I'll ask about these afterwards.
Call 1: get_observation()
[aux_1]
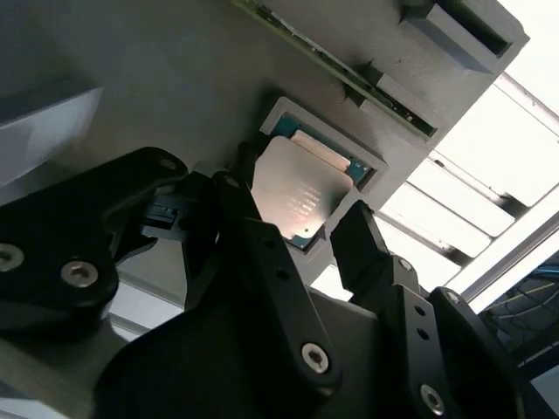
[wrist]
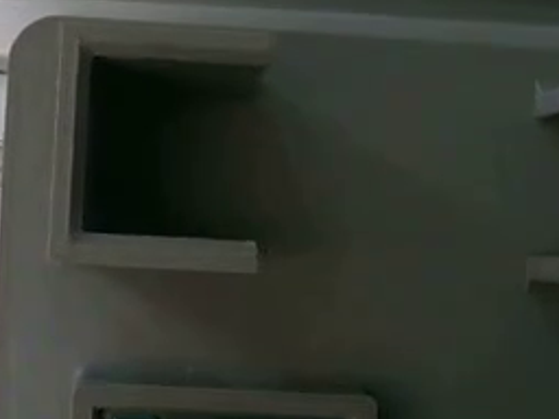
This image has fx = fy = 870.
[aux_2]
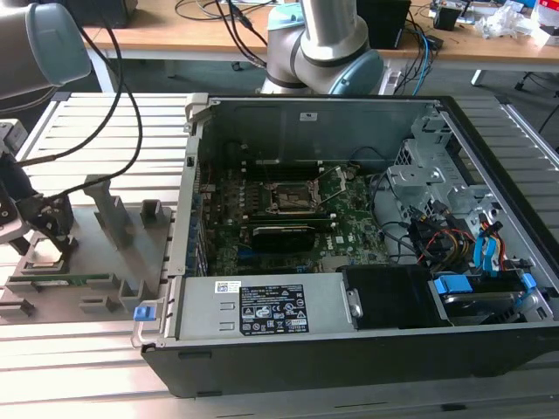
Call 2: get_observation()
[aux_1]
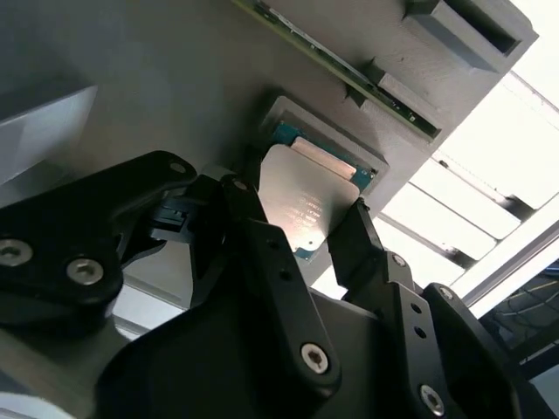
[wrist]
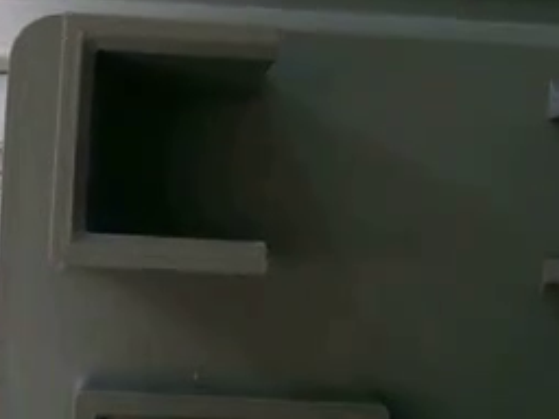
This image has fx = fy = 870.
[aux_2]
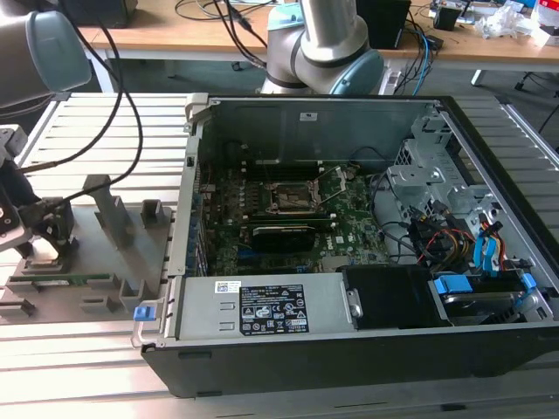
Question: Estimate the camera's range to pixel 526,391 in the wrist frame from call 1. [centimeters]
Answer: Looks like 18.3 cm.

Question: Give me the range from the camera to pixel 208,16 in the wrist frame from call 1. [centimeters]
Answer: Maybe 18.1 cm.

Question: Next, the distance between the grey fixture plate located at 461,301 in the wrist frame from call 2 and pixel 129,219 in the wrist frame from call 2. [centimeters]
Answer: Around 6.7 cm, point to point.

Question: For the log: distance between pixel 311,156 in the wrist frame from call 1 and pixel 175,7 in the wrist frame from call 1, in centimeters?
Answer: Roughly 4.2 cm.

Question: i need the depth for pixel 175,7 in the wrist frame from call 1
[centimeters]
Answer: The camera is 17.9 cm from pixel 175,7 in the wrist frame from call 1.

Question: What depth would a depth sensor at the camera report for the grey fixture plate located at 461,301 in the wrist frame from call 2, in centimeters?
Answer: I'd estimate 17.5 cm.

